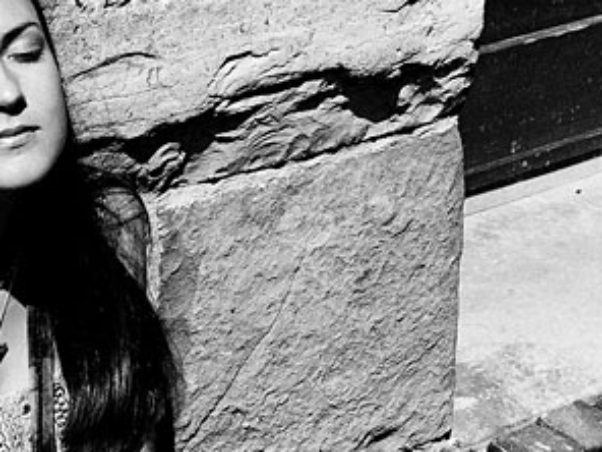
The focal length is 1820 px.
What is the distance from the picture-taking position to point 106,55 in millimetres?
2918

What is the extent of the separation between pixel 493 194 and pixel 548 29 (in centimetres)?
46

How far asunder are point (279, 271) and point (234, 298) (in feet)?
0.33

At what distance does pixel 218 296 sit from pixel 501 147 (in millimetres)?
1833

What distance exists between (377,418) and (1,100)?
1.43m

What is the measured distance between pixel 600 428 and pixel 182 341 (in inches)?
42.3

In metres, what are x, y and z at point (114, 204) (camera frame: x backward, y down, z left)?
(-2.95, -0.03, 0.30)

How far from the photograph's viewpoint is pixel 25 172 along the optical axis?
2.40 meters

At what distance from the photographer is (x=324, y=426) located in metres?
3.48

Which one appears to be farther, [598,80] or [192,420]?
[598,80]

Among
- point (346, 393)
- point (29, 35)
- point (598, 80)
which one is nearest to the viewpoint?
point (29, 35)

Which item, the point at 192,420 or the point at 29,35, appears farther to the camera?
the point at 192,420

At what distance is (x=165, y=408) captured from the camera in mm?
2973

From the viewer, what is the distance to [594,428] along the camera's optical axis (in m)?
3.82

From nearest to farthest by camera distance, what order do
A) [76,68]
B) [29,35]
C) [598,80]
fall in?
[29,35], [76,68], [598,80]

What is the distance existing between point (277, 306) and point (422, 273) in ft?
1.13

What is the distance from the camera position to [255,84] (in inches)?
122

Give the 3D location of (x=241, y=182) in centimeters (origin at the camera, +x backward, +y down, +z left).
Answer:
(-318, -8, 11)

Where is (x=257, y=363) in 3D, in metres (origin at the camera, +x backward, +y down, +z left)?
(-3.30, 0.25, 0.08)

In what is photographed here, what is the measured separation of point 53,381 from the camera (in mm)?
2591

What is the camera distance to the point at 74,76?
2891 millimetres

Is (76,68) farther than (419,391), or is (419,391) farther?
(419,391)

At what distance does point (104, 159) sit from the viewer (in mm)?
2970
